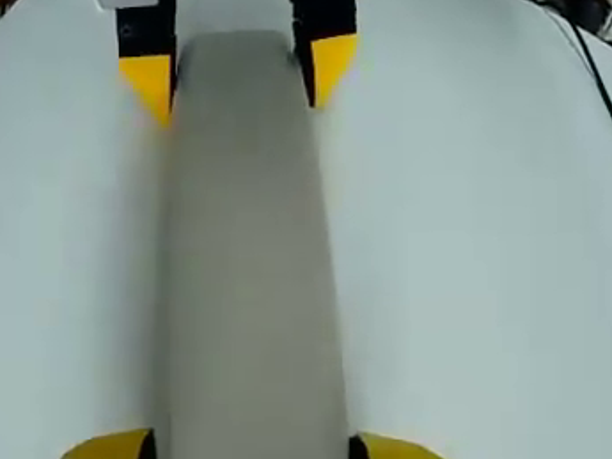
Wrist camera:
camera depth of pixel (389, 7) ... 0.255m
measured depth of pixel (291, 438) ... 0.085m
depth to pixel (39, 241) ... 0.136m
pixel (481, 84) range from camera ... 0.223m
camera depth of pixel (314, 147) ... 0.136m
